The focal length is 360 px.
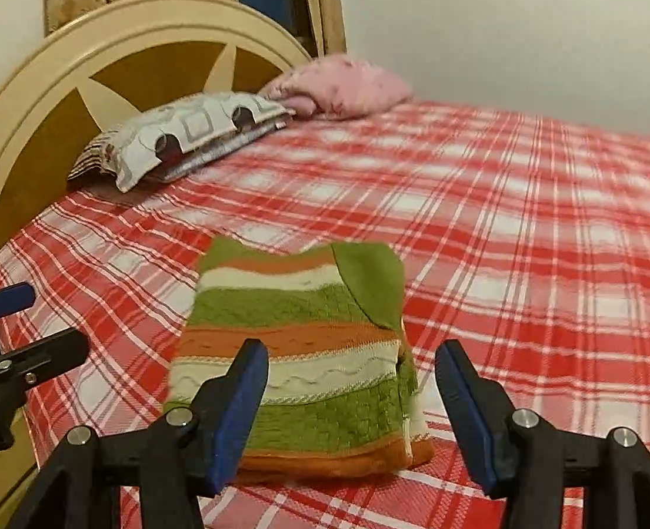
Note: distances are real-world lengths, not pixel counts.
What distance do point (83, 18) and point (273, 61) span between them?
2.839ft

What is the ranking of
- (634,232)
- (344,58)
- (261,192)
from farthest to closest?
(344,58), (261,192), (634,232)

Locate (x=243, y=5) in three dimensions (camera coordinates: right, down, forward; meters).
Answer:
(-0.348, -1.030, 1.141)

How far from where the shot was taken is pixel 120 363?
1.128ft

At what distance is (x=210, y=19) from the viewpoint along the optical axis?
1045 mm

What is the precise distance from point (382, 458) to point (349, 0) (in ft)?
7.527

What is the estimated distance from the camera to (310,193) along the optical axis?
63.6 centimetres

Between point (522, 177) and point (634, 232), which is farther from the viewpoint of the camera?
point (522, 177)

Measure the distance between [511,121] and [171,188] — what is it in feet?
3.461

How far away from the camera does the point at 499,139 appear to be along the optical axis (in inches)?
32.85

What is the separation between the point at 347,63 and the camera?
1.317 metres

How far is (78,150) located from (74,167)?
0.055 meters

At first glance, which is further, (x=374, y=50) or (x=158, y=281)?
(x=374, y=50)

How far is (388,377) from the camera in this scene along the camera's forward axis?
0.250 m

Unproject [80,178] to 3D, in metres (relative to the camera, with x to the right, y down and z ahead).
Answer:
(-0.709, -0.237, 0.840)

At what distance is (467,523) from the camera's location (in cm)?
18.4

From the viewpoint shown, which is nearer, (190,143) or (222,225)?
(222,225)

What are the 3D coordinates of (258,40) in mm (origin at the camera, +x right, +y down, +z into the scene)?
(-293, -922, 1267)

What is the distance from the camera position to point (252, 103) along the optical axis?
955mm

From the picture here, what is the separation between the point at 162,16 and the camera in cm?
89.0

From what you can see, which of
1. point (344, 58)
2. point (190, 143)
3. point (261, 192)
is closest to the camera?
point (261, 192)

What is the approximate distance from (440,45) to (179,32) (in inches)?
58.29

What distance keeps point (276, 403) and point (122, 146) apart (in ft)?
2.311
